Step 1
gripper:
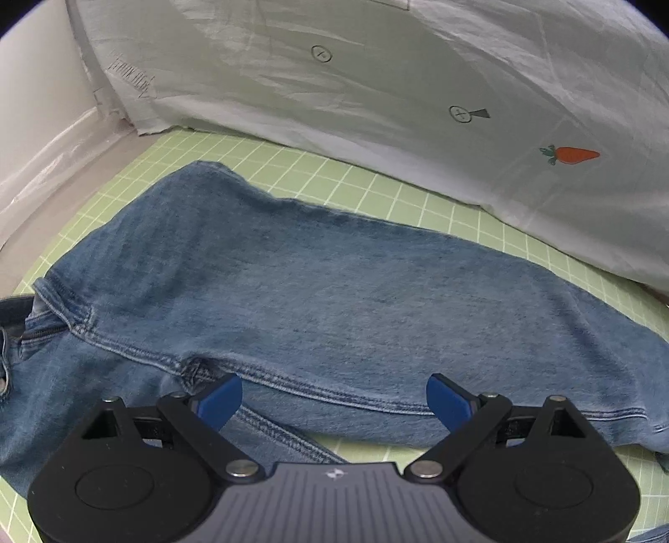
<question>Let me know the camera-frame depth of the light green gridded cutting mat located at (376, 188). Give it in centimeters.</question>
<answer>about 38.2 centimeters</answer>
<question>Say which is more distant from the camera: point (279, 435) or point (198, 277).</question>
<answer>point (198, 277)</answer>
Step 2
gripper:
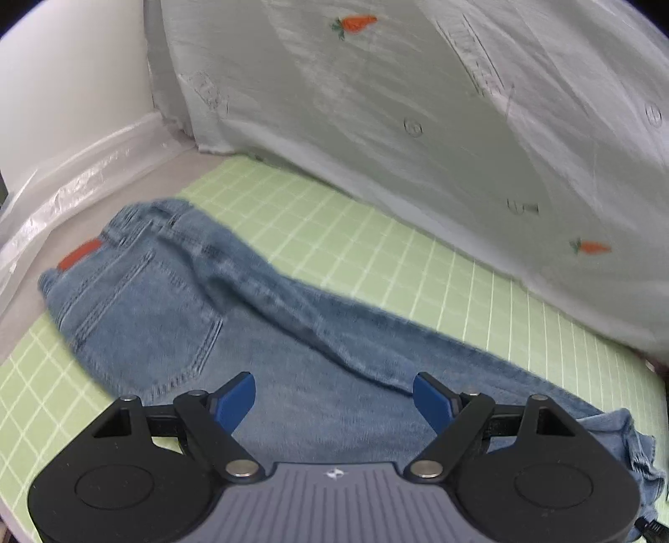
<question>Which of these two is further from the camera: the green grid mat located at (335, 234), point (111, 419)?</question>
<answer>the green grid mat located at (335, 234)</answer>
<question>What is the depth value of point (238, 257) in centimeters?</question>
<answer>about 31.3 centimeters</answer>
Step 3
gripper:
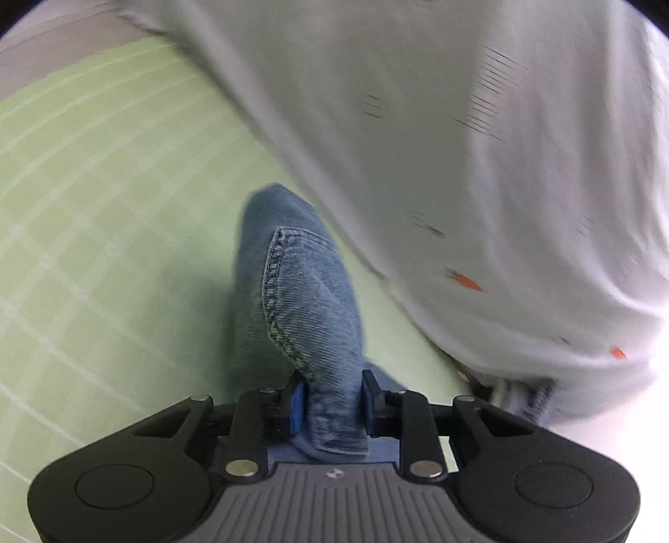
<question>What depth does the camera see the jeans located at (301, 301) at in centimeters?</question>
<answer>about 12.5 centimeters</answer>
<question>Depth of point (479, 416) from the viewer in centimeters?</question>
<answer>about 8.4 centimeters</answer>
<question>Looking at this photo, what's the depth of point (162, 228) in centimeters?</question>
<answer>about 23.6 centimeters</answer>
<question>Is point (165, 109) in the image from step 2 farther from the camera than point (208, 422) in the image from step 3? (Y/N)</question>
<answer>Y</answer>
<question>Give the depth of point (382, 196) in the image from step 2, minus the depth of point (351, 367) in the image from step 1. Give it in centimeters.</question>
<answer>23.7 centimeters</answer>
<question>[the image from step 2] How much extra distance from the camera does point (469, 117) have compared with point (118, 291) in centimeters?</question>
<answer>about 5.8 centimeters</answer>
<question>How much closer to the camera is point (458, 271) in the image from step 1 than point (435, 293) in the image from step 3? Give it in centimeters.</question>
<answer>27.8 centimeters</answer>
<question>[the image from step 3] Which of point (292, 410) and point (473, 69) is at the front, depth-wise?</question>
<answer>point (292, 410)</answer>
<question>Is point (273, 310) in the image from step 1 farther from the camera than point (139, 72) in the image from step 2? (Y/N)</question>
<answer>N</answer>
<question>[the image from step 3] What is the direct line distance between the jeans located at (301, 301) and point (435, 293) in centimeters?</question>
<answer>about 50.6 centimeters</answer>
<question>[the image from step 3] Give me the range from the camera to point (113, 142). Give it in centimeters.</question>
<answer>about 20.2 centimeters</answer>
